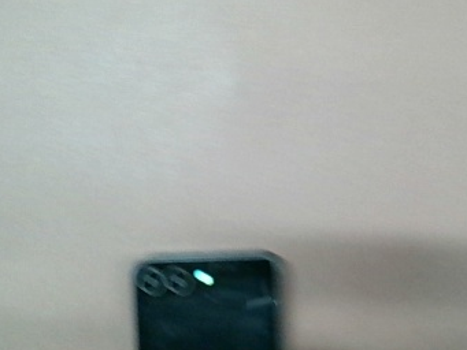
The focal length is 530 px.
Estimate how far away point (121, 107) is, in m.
0.266
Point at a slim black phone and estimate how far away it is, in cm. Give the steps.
Position in the image: (207, 309)
Edges: (138, 336), (282, 334)
Size in the image = √((282 − 138)² + (336 − 334)²) = 144 px
Actual size ≈ 7.2 cm
Distance from the camera = focal length × actual size ÷ size in the image = 530 × 7.2 ÷ 144 = 26.5 cm
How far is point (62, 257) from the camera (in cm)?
27.1
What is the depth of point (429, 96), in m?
0.262
